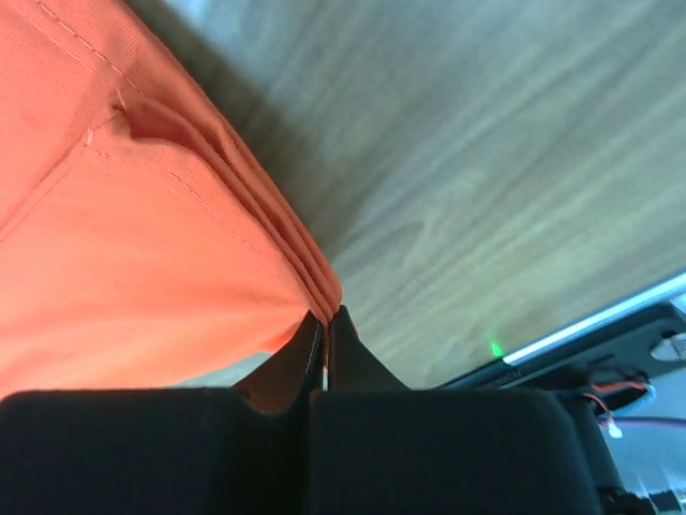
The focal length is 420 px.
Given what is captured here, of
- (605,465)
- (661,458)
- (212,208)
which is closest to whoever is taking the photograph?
(212,208)

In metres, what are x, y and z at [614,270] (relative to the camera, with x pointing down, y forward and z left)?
(0.005, 0.182, -0.117)

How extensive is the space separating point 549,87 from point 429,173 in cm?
4.1

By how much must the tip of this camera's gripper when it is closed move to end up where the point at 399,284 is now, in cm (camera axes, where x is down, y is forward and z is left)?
(-0.9, 3.3, -2.9)

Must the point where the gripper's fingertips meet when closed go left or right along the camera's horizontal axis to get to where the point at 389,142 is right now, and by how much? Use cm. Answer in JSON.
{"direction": "right", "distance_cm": 1.9}

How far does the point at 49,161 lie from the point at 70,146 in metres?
0.010

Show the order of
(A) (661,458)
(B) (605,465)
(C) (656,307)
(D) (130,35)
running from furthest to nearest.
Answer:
1. (A) (661,458)
2. (B) (605,465)
3. (C) (656,307)
4. (D) (130,35)

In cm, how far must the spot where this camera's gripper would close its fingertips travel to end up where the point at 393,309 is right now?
5.5

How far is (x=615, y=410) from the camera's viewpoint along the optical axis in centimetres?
29.8

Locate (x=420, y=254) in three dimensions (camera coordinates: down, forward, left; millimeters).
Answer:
(-2, 167, -30)

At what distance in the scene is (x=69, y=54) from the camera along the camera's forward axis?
10.4 centimetres

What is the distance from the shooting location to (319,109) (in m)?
0.117

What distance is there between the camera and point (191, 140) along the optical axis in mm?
118

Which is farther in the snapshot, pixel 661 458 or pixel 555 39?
pixel 661 458

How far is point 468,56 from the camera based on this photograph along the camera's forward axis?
0.108 metres

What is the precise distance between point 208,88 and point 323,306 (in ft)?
0.243

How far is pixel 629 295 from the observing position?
198mm

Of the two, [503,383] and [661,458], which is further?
[661,458]

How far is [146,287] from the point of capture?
16.6 centimetres

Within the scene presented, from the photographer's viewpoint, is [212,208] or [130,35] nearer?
[130,35]

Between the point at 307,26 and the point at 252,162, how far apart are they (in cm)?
4.2

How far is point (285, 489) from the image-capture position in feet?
0.201

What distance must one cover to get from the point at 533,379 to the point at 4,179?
265mm

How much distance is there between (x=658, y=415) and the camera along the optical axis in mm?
329

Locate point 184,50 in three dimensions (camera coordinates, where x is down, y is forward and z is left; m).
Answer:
(-0.052, 0.103, 0.040)

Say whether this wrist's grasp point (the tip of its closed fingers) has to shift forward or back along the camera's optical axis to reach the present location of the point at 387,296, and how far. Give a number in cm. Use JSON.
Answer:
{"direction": "forward", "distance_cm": 3.9}

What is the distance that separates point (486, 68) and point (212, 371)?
0.200 m
